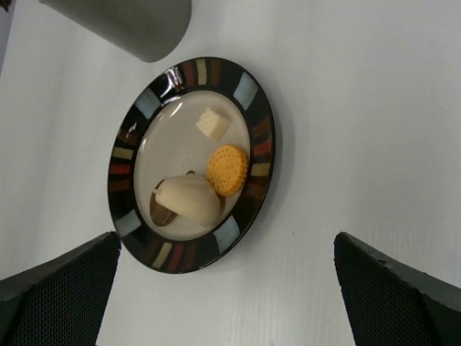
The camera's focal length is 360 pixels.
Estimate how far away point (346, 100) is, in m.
0.299
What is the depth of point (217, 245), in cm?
32.2
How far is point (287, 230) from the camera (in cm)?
31.0
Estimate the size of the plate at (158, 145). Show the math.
Actual size: about 21.8 cm
Edges: (159, 270), (223, 60)
Size in pixels = sqrt((223 - 159)^2 + (270 - 60)^2) = 220 px
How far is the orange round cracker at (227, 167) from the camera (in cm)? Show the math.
Actual size: about 4.7 cm
Edges: (219, 193), (235, 145)
Size in pixels = sqrt((235 - 219)^2 + (193 - 145)^2) = 51 px
Distance from the camera = focal length * actual size / size in pixels = 360 * 4.7 / 51 = 33.2 cm
